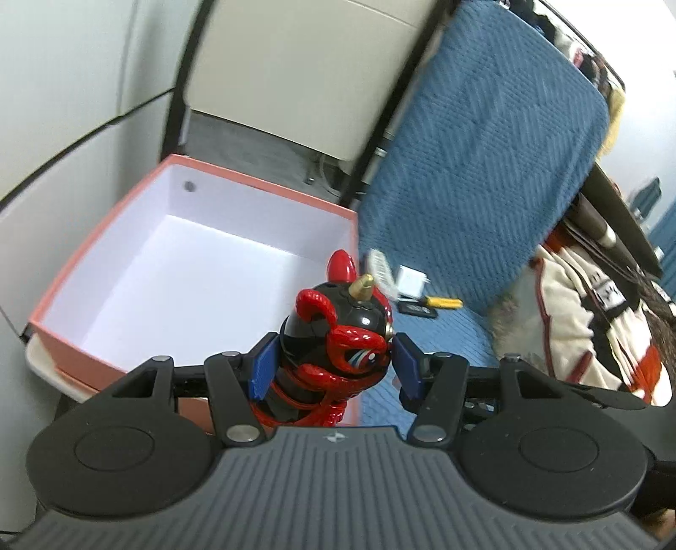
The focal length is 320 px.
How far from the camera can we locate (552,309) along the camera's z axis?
0.499 metres

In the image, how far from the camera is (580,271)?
531mm

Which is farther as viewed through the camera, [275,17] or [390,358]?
[275,17]

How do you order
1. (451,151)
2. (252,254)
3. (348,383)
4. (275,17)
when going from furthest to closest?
(252,254)
(451,151)
(275,17)
(348,383)

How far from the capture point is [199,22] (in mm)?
342

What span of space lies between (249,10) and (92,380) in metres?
0.519

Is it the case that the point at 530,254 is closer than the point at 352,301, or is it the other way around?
the point at 352,301

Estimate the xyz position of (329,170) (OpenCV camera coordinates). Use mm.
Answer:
(-44, -530, 1696)

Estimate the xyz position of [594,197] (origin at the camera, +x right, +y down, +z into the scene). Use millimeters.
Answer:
(629, -169, 567)

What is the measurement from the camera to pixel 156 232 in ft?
1.520

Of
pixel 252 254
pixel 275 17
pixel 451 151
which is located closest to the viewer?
pixel 275 17

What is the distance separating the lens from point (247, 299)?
45.0 cm

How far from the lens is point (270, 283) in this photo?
0.491m

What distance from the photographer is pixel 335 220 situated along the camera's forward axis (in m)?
0.506

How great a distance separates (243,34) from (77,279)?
1.327 feet

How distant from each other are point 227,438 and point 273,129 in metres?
0.483

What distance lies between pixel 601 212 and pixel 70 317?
1016 millimetres

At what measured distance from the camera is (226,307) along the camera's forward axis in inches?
16.72

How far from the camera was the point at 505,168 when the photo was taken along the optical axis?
1.512ft

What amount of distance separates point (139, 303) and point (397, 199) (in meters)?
0.426

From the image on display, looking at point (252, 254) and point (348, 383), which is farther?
point (252, 254)

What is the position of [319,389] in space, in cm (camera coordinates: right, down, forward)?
(-0.8, 5.2, 12.6)

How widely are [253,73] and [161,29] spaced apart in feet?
0.910
